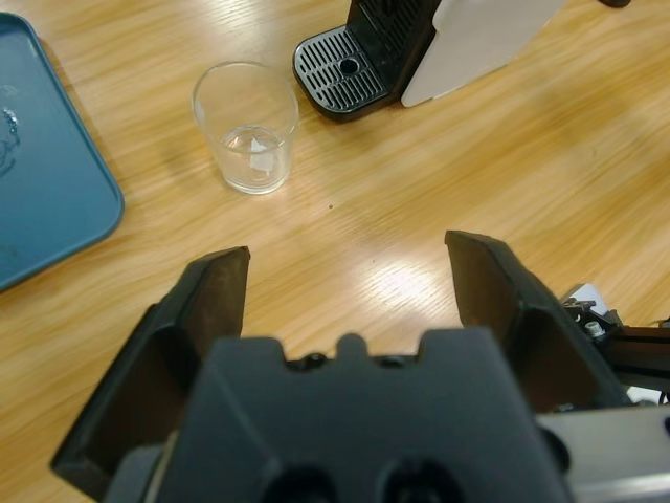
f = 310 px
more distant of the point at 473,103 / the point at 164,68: The point at 473,103
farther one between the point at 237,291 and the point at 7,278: The point at 7,278
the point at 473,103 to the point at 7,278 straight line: 481mm
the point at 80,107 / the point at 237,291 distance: 293mm
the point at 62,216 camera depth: 255mm
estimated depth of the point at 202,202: 282mm
